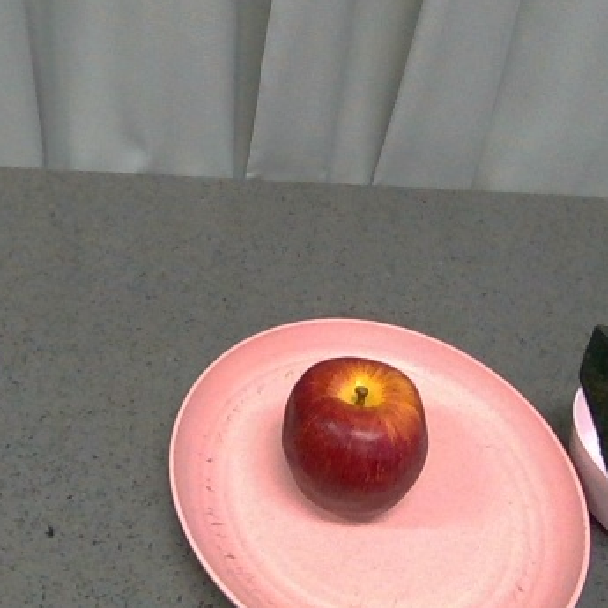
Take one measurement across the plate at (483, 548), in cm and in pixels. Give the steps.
Physical span ≈ 22.6 cm
Edge pixels: (170, 475), (575, 475)
Apparent span = 575 − 170 = 405 px
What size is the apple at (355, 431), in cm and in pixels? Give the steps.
Physical span ≈ 8.2 cm
Edge pixels: (355, 358), (355, 519)
Apparent span = 519 − 358 = 161 px
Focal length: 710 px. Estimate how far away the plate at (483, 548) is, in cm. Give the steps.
Depth = focal length × physical span ÷ apparent span = 710 × 22.6 ÷ 405 = 39.6 cm
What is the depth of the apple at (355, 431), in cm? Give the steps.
Depth = focal length × physical span ÷ apparent span = 710 × 8.2 ÷ 161 = 36.2 cm
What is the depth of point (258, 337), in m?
0.465
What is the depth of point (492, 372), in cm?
45.0
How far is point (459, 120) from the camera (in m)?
0.658
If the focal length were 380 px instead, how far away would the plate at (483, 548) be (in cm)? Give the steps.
Depth = focal length × physical span ÷ apparent span = 380 × 22.6 ÷ 405 = 21.2 cm
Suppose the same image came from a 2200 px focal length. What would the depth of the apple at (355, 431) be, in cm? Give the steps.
Depth = focal length × physical span ÷ apparent span = 2200 × 8.2 ÷ 161 = 112.0 cm
